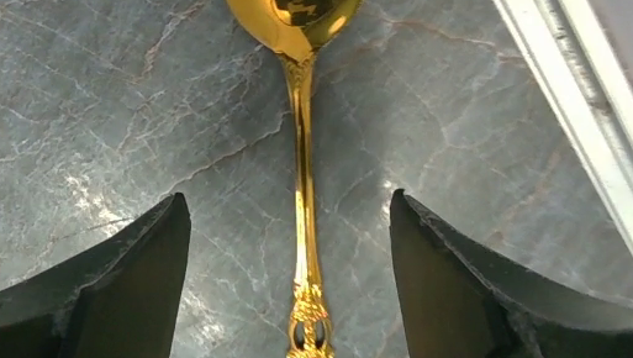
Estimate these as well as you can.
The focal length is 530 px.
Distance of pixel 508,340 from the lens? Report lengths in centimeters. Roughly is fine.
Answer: 7 centimeters
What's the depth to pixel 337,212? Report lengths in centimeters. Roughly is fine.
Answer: 18 centimeters
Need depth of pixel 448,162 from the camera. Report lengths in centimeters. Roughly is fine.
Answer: 18 centimeters
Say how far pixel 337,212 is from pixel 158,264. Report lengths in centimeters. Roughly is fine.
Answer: 8 centimeters
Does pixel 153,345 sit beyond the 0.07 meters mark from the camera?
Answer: yes
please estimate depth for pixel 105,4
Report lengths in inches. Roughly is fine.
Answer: 6 inches
